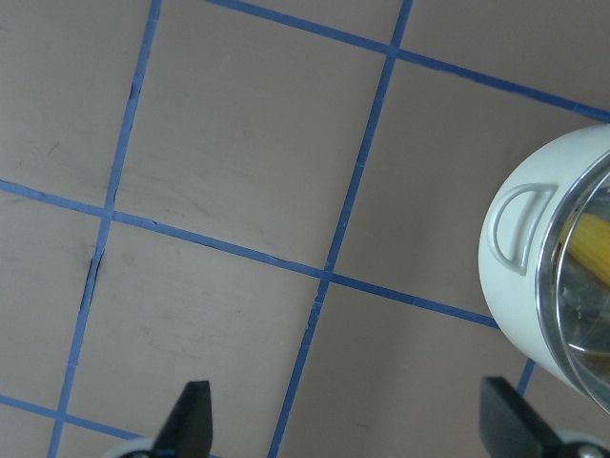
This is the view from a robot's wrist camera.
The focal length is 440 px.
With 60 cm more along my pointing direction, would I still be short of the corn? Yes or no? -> No
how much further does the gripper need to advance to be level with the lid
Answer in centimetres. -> About 26.0 cm
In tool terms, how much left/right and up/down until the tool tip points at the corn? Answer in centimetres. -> Right: 24.7 cm, up: 1.7 cm
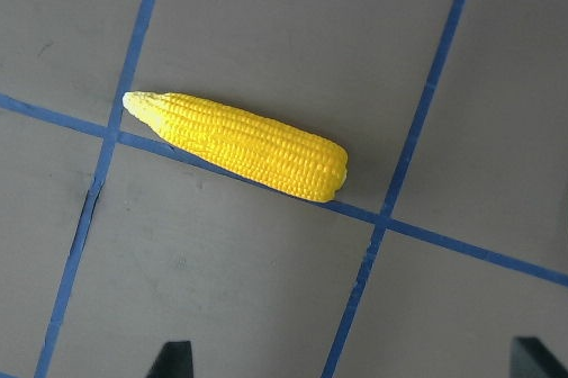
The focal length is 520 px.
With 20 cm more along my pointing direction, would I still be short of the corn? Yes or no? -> Yes
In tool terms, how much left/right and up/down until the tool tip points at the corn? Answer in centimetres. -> Left: 3.8 cm, up: 4.0 cm
